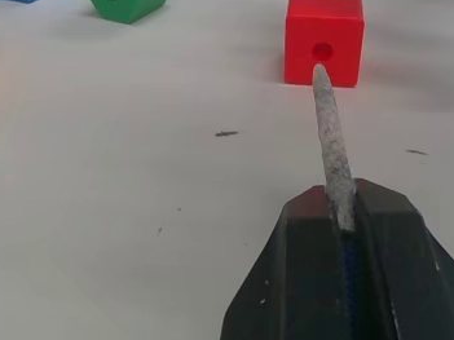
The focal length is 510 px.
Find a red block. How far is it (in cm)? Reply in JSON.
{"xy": [324, 36], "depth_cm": 19.0}
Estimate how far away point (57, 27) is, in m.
0.237
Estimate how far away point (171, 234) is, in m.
0.135
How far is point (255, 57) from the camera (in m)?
0.218
